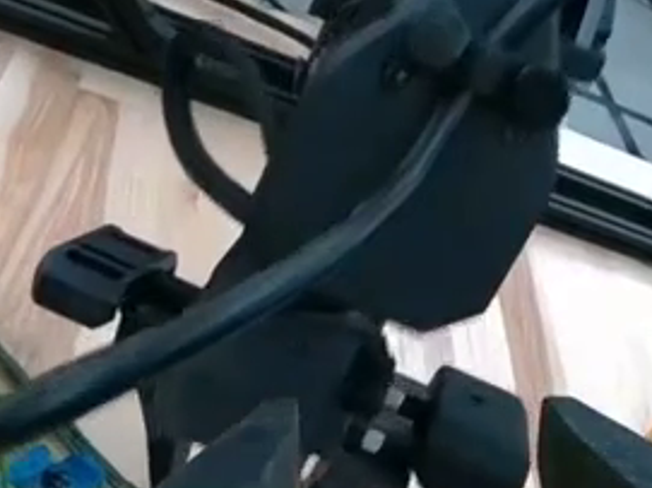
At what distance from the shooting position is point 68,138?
0.482 meters

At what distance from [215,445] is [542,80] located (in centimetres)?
10.8

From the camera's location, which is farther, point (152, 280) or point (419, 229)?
point (152, 280)

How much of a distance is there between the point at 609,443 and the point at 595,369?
0.475 m

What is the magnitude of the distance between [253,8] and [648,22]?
396.3cm

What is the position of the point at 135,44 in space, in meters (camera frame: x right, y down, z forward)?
(-0.126, -0.132, 0.534)

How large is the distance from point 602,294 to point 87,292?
446 millimetres

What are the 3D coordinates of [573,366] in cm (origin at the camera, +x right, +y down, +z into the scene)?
(16.9, 8.4, 52.2)

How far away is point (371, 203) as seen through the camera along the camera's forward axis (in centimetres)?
16.4

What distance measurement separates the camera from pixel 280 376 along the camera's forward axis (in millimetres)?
209

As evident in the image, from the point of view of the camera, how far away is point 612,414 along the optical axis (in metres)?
0.503

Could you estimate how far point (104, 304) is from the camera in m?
0.263

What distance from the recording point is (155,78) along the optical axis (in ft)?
1.800

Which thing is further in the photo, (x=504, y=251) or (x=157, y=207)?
(x=157, y=207)

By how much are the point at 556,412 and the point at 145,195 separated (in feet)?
1.320

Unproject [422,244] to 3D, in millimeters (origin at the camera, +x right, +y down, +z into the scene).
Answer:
(22, 0, 173)

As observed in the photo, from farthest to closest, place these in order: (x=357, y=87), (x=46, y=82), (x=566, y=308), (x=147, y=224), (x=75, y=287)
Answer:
(x=566, y=308) → (x=46, y=82) → (x=147, y=224) → (x=75, y=287) → (x=357, y=87)

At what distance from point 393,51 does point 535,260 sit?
0.457m

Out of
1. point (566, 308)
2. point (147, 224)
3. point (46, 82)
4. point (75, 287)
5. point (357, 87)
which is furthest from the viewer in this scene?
point (566, 308)

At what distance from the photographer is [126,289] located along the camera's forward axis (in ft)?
0.883

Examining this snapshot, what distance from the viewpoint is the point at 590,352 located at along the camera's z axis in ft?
1.771

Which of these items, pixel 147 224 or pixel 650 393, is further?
pixel 650 393

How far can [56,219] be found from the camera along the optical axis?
43.0 cm
